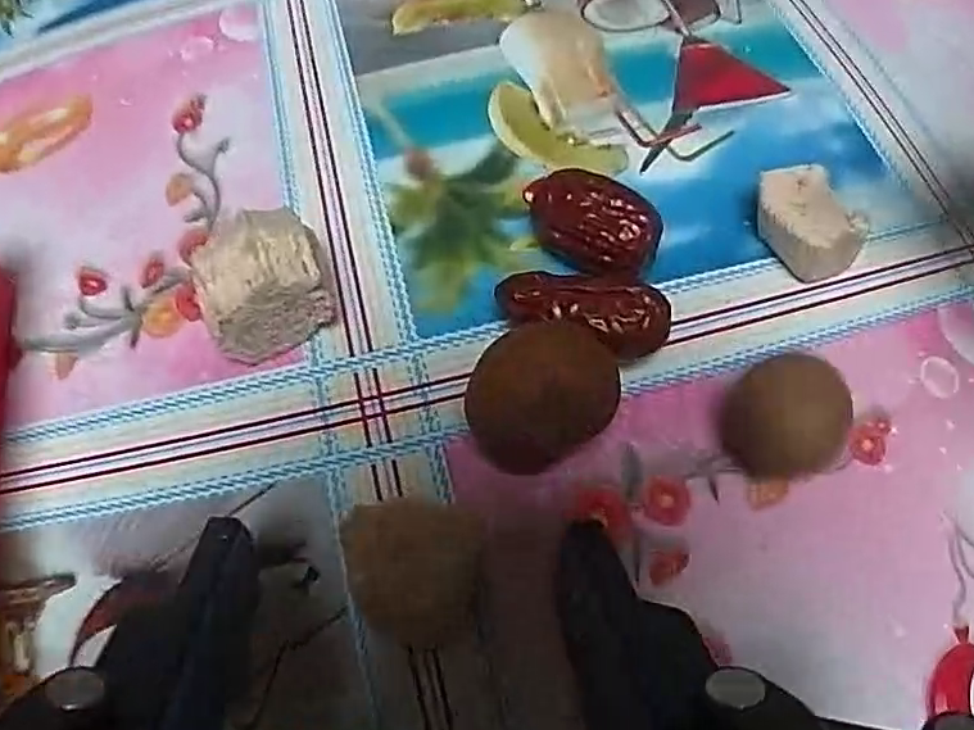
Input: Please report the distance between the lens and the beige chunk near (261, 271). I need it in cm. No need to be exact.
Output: 14cm
